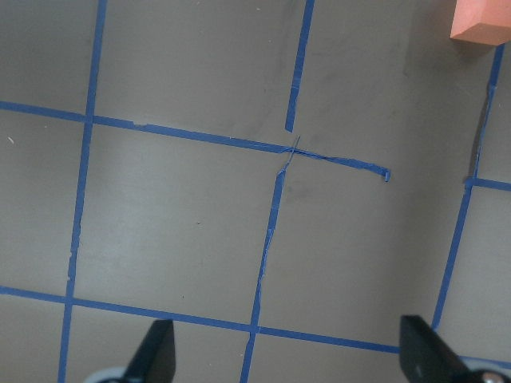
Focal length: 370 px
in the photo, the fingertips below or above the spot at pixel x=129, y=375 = Above
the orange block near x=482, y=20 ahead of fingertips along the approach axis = 0.249 m
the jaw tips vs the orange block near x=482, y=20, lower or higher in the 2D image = Lower
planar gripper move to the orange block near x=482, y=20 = Right 0.221 m, up 0.213 m
